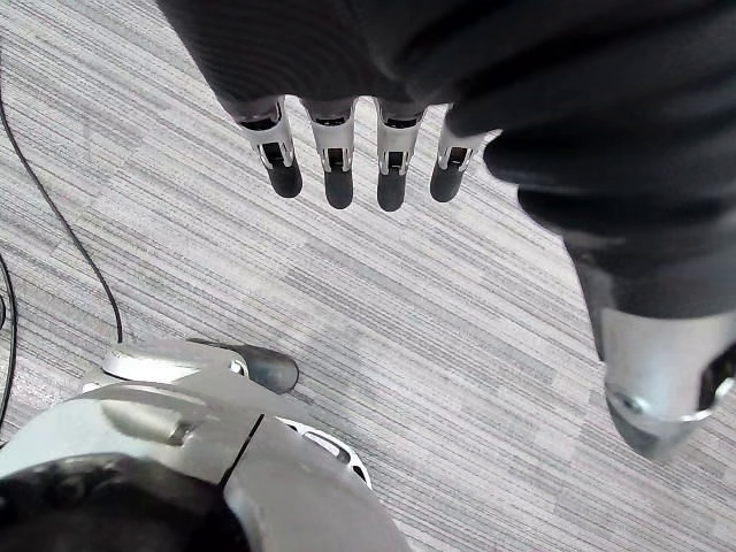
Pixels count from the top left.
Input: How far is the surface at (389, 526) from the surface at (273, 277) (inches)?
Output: 17.9in
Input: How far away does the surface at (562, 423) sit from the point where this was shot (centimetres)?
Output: 64.1cm
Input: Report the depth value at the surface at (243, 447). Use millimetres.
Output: 164mm
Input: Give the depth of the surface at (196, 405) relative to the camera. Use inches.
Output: 7.3in
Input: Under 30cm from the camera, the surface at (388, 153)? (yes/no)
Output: Yes
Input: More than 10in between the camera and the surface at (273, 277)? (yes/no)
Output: Yes
